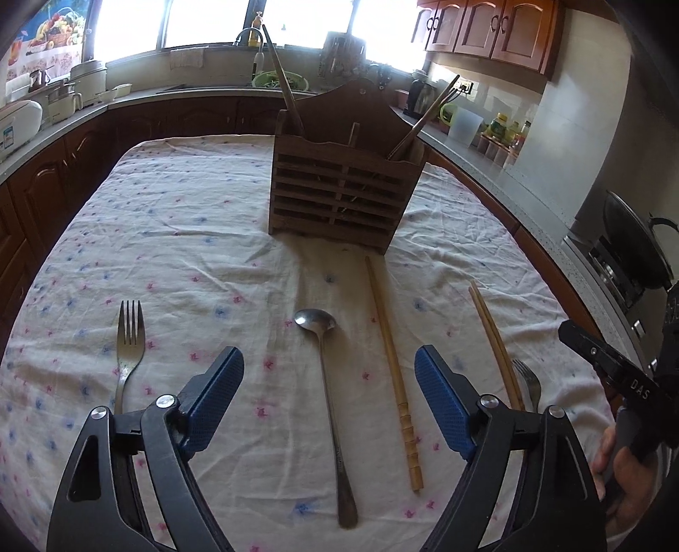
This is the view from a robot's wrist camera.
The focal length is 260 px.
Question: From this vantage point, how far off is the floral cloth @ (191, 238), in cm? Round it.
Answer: 26 cm

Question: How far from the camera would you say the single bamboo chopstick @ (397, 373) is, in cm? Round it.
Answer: 20 cm

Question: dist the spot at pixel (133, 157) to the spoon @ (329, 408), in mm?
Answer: 562 mm

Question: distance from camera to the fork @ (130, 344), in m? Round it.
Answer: 0.16 m

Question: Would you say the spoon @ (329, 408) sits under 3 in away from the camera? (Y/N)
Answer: N

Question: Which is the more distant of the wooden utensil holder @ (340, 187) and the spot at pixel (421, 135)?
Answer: The spot at pixel (421, 135)

